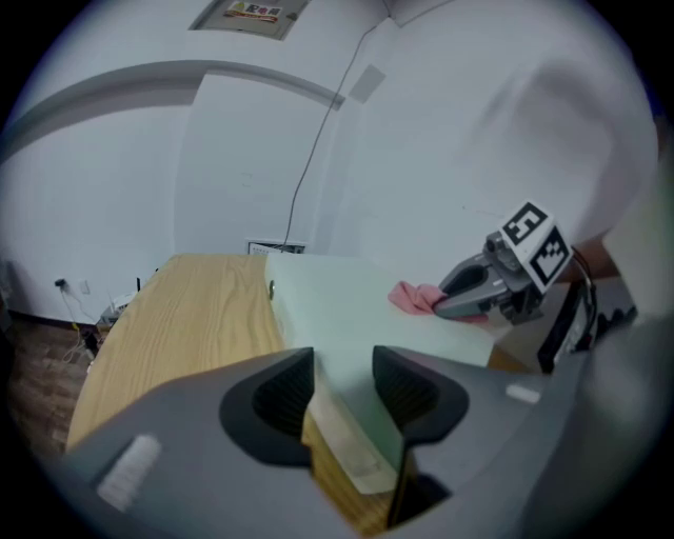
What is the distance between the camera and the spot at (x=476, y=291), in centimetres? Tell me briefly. Close to 16.4 cm.
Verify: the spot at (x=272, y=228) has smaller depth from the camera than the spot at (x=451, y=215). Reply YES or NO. NO.
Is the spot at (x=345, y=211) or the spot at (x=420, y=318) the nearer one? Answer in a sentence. That would be the spot at (x=420, y=318).
